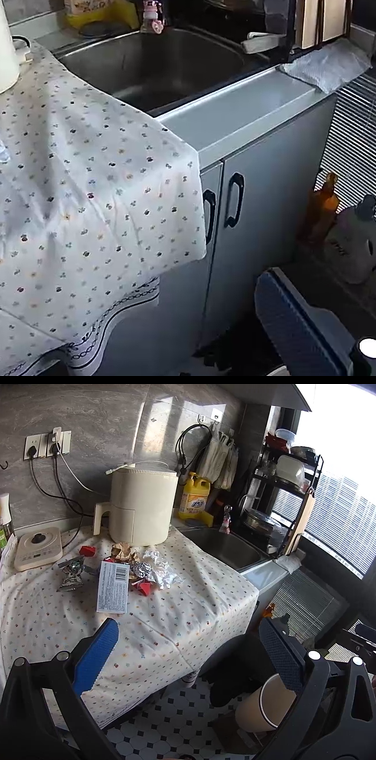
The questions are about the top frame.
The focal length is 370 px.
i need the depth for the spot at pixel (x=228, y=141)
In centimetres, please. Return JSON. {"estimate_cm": 50.4}
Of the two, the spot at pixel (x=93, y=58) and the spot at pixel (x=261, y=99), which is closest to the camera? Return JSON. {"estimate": "spot at pixel (x=261, y=99)"}
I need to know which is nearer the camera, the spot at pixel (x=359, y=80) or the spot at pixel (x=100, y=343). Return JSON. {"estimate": "spot at pixel (x=100, y=343)"}
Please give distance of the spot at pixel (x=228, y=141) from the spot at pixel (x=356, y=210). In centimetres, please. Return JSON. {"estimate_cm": 52.1}
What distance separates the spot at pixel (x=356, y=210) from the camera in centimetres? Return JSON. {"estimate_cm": 85.5}
